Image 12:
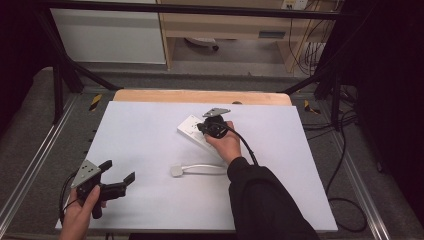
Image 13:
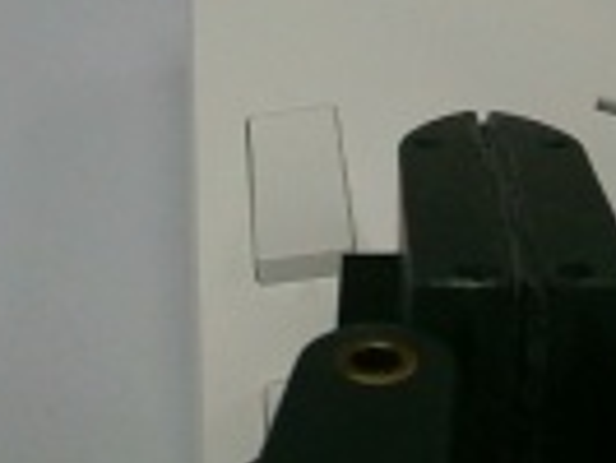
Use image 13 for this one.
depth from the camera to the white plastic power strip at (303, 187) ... 14.6 cm
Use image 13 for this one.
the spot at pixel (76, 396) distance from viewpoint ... 16.1 cm
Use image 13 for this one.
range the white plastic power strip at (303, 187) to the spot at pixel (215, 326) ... 2.4 cm
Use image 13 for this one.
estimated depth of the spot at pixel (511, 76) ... 15.4 cm
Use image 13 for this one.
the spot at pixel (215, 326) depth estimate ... 13.8 cm
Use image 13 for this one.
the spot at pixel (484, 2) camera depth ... 16.3 cm
